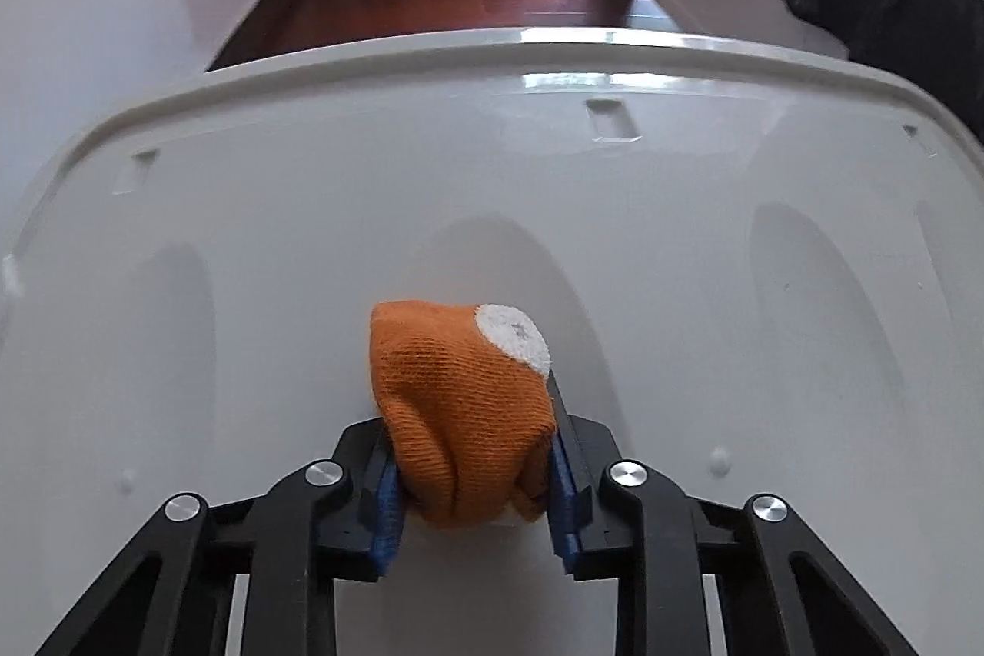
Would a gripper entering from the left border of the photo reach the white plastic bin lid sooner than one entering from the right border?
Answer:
No.
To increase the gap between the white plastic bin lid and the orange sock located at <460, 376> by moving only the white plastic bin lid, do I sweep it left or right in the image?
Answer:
Right.
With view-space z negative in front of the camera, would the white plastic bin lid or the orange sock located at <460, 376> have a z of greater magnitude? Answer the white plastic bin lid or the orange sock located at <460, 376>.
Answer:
The white plastic bin lid.
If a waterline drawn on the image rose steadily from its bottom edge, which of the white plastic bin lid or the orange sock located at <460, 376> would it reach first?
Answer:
The orange sock.
